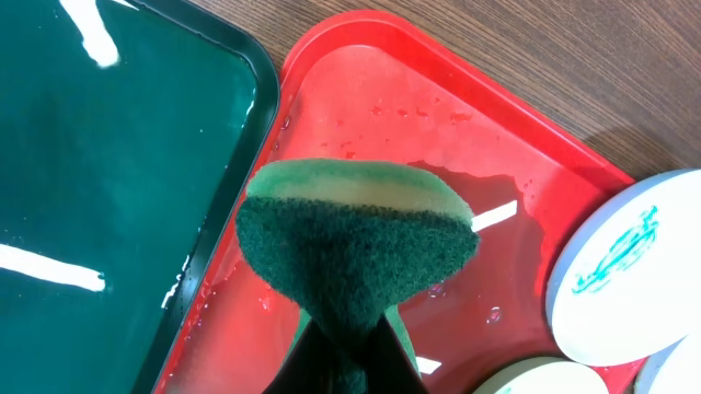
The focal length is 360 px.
<question>quick q: point x=44, y=42 farther from cam than the green sponge at x=356, y=234?</question>
<answer>Yes.</answer>
<question>Checking: how far is point x=658, y=62 from my camera right now (inches)? Tell me briefly.</question>
<answer>9.9 inches from the camera.</answer>
<question>Where along the depth axis is point x=569, y=286, counting from the camera (inches)? Tell me briefly.</question>
<answer>Estimated at 11.0 inches.</answer>
<question>Point x=93, y=21 and point x=198, y=358: which of them is farther from the lens? Tell me briefly.</question>
<answer>Point x=198, y=358.</answer>
<question>Along the viewing direction, how far away is point x=569, y=266 (inches)? Tell me briefly.</question>
<answer>10.1 inches.</answer>
<question>Point x=89, y=45 — depth (inches)? Tell me briefly.</question>
<answer>6.2 inches, roughly.</answer>
<question>how far is the green sponge at x=356, y=234 from point x=569, y=266 in real life
(in inches) Tell me briefly.</question>
<answer>Roughly 9.7 inches.</answer>
<question>What is the direct line distance between point x=93, y=21 and point x=198, y=358 (inches)? Tell me briefly.</question>
<answer>Straight line: 7.6 inches.</answer>
